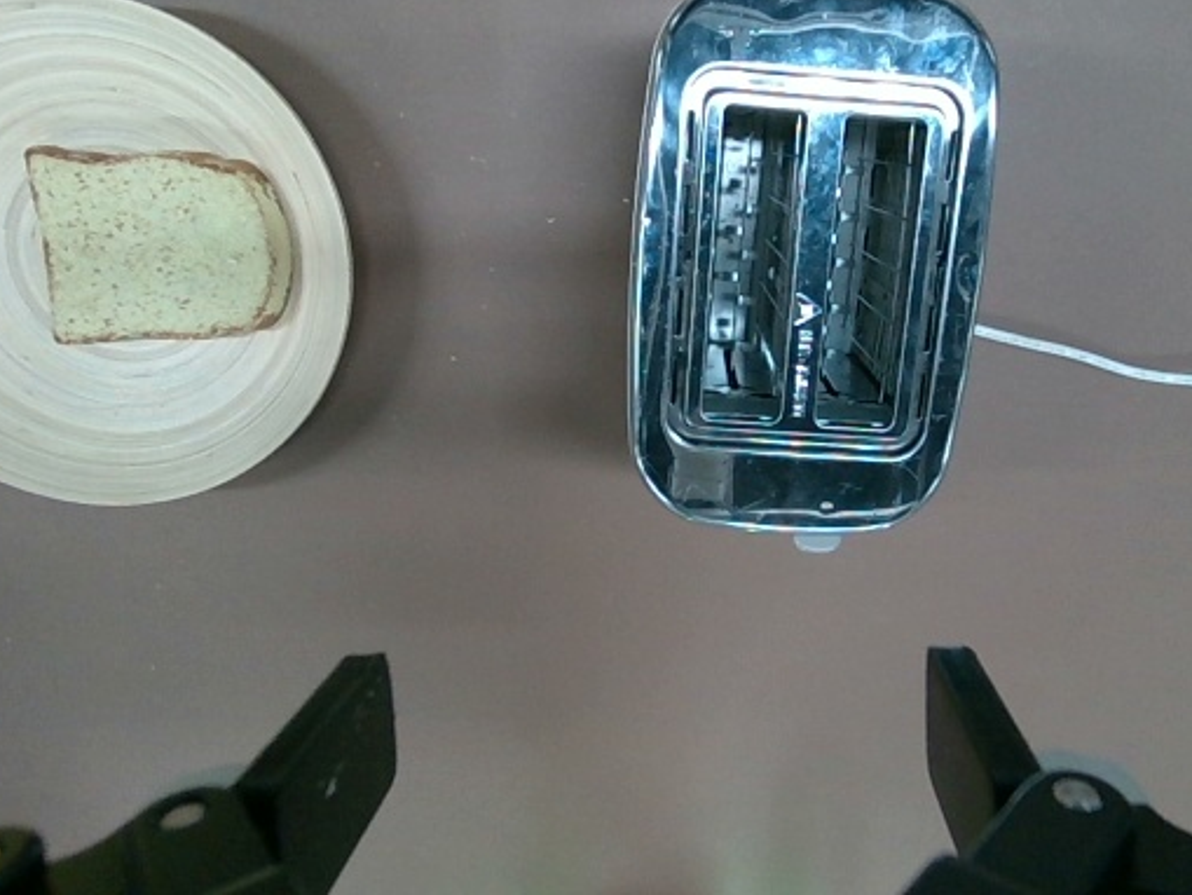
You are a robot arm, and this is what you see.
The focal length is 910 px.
[request] Would the toast have to move leftward in the picture to reach its centre?
A) no B) yes
[reply] A
[request] Would a small pan to the right move the plate seen at column 153, row 415 closer to the edge of the picture?
A) no B) yes
[reply] B
